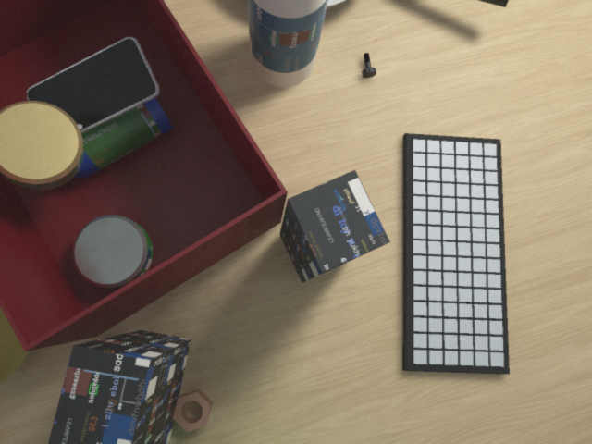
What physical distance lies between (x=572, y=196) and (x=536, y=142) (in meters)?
0.086

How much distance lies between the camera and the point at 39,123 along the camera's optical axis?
460 mm

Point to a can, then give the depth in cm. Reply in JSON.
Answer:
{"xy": [112, 252], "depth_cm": 53.7}

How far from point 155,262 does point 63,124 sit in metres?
0.191

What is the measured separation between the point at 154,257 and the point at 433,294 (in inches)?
13.61

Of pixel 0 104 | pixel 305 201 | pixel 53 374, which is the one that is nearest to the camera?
pixel 305 201

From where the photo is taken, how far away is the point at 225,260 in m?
0.581

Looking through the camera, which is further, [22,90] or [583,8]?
[583,8]

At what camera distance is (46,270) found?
0.519 metres

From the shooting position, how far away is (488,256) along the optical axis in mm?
587

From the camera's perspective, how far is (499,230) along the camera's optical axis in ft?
1.949

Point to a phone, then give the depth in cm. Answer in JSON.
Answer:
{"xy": [101, 85], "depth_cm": 51.8}

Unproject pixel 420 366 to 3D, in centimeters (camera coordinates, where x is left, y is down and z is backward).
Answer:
(-15.0, 17.4, -56.2)

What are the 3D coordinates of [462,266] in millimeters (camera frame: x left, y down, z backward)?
(-208, 56, -583)

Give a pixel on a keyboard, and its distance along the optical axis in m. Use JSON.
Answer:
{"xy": [453, 255], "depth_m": 0.588}

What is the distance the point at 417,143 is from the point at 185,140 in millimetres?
301

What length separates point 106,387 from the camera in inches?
14.13

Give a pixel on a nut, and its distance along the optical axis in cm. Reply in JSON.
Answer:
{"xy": [188, 421], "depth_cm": 53.3}

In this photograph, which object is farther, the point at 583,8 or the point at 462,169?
the point at 583,8

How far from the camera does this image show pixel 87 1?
23.78 inches

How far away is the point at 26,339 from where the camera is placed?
15.52 inches
